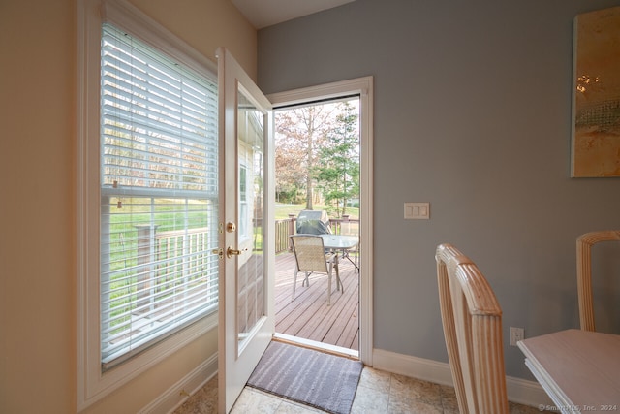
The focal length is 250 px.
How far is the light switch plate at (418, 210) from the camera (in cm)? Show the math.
Opposite edges: (403, 210), (429, 210)
Actual size ~ 17.6 cm
Size in pixels = 429 - 403 = 26 px
Distance = focal length * actual size / size in pixels = 250 * 17.6 / 26 = 169.2 cm
